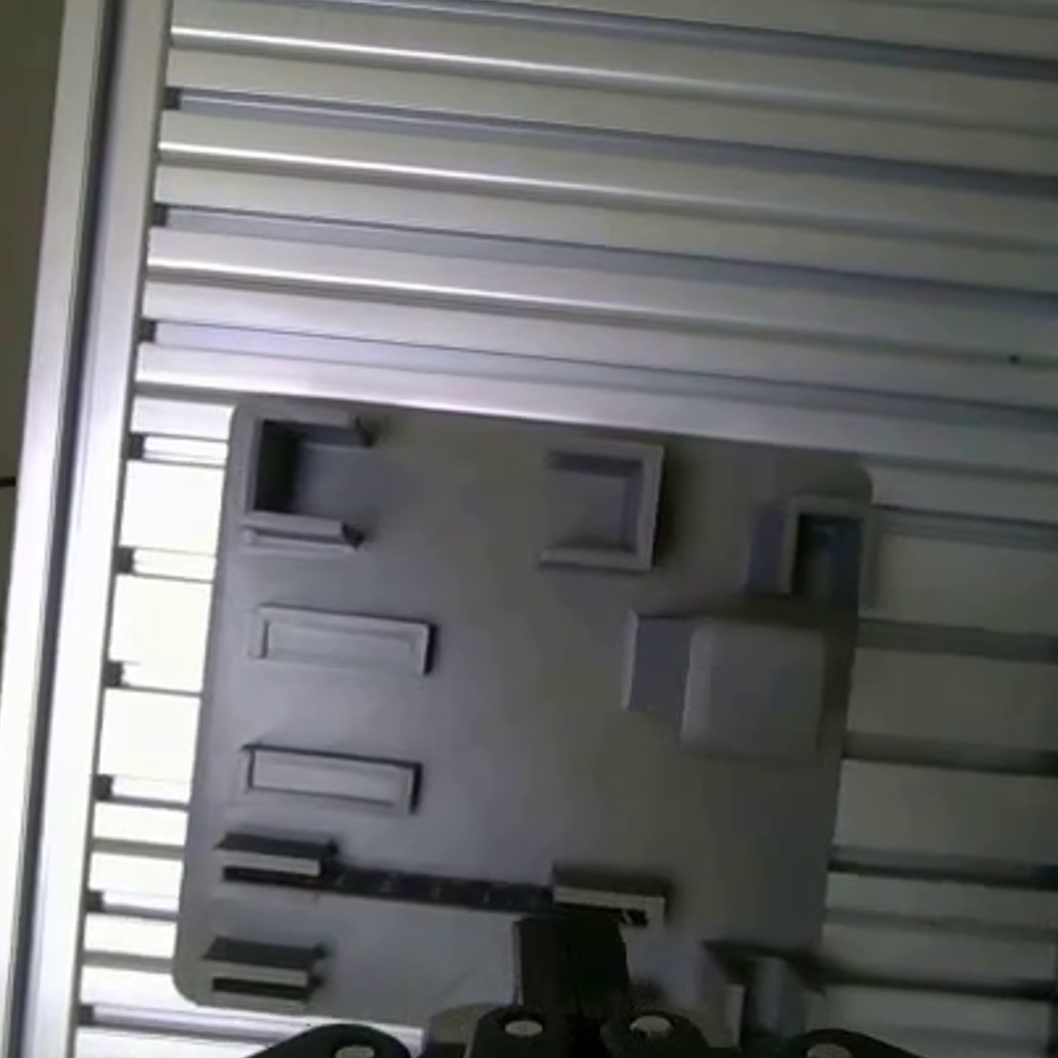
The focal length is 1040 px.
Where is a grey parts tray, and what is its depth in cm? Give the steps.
Position in the image: (535, 690)
Opposite edges: (205, 696), (839, 761)
Apparent span = √((839 − 205)² + (761 − 696)²) = 637 px
Actual span ≈ 21.5 cm
Distance from the camera = focal length × actual span ÷ apparent span = 1040 × 21.5 ÷ 637 = 35.1 cm
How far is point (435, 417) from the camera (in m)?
0.35
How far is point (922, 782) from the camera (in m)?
0.36
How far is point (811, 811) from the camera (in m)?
0.35
